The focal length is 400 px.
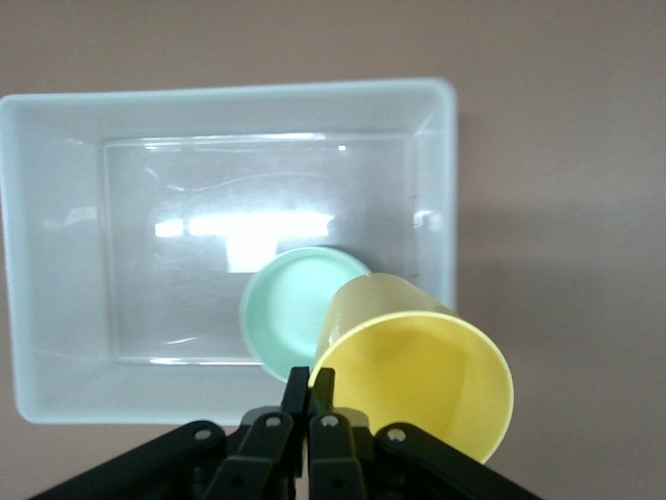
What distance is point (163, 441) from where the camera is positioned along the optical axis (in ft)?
0.350

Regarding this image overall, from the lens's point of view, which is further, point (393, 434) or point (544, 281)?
point (544, 281)

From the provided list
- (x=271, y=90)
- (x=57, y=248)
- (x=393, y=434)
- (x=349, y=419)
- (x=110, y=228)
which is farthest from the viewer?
(x=110, y=228)

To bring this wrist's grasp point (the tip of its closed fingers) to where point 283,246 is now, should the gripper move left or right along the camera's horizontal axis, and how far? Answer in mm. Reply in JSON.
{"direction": "left", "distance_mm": 39}

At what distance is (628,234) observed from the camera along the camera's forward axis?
36.1 centimetres

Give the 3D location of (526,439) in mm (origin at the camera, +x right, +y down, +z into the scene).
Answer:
(179, 174, 378)

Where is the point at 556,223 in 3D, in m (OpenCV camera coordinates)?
(0.199, -0.028, 0.363)

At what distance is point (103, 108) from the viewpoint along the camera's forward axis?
29.8cm

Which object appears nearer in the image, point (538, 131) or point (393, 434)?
point (393, 434)

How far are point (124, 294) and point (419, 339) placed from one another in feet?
0.983

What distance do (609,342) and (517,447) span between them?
0.426ft

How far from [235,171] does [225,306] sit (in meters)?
0.128

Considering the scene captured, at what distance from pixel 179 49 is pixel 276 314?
260 mm

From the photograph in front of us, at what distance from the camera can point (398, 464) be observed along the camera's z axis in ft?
0.338

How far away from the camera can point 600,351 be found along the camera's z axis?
36.9 cm

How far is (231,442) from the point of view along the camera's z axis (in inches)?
4.50

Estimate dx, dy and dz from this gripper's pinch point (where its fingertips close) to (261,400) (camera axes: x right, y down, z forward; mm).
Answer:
(-53, 61, 176)

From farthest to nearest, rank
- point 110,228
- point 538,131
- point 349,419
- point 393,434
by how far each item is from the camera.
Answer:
1. point 110,228
2. point 538,131
3. point 349,419
4. point 393,434

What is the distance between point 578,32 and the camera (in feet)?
1.149

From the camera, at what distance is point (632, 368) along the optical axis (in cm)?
36.9

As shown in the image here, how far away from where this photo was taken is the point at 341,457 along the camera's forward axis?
3.78 inches

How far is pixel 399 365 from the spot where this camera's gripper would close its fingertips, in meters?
0.079

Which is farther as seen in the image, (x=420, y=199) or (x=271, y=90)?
(x=420, y=199)

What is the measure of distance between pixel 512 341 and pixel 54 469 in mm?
469

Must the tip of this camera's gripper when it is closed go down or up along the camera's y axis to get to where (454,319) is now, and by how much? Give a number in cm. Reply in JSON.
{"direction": "up", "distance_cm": 3.9}

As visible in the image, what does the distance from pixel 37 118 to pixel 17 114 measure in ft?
0.047

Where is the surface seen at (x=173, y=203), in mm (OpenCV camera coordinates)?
(-153, -48, 378)
